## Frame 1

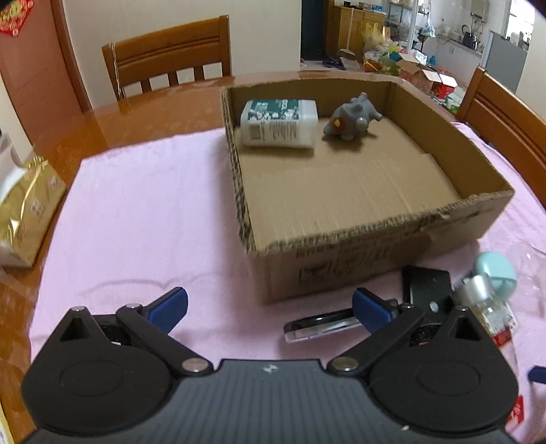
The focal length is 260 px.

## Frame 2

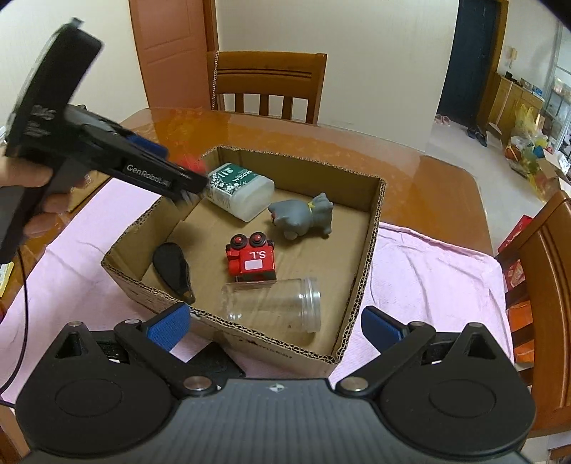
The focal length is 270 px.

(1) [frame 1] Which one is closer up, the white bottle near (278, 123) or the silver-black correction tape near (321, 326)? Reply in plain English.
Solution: Of the white bottle near (278, 123) and the silver-black correction tape near (321, 326), the camera is closer to the silver-black correction tape.
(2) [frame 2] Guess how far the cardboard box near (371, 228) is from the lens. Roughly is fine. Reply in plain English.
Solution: Seen from the camera, the cardboard box near (371, 228) lies at a depth of 11 inches.
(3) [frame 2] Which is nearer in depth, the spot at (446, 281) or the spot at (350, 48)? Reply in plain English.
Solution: The nearer to the camera, of the spot at (446, 281) and the spot at (350, 48), is the spot at (446, 281).
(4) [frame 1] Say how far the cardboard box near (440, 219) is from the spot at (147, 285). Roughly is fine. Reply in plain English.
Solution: Measured in 3D, the distance from the cardboard box near (440, 219) to the spot at (147, 285) is 9 inches.
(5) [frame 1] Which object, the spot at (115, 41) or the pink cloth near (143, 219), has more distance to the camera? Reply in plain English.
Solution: Of the pair the spot at (115, 41) and the pink cloth near (143, 219), the one farther out is the spot at (115, 41).
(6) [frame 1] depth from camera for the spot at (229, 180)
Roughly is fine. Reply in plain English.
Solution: The camera is separated from the spot at (229, 180) by 10 inches.
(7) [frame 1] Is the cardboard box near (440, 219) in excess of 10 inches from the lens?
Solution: No
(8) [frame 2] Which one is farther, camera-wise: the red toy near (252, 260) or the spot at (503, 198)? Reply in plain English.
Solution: Out of the red toy near (252, 260) and the spot at (503, 198), the one further from the camera is the spot at (503, 198).
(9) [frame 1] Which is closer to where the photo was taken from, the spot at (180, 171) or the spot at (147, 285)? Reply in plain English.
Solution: Comparing the spot at (180, 171) and the spot at (147, 285), the smaller distance from the camera belongs to the spot at (147, 285).
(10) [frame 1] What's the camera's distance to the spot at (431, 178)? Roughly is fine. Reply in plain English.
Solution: The spot at (431, 178) appears at a camera distance of 10 inches.
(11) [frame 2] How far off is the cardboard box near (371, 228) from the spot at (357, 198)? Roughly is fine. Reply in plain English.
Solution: From the spot at (357, 198) to the cardboard box near (371, 228) it is 3 inches.
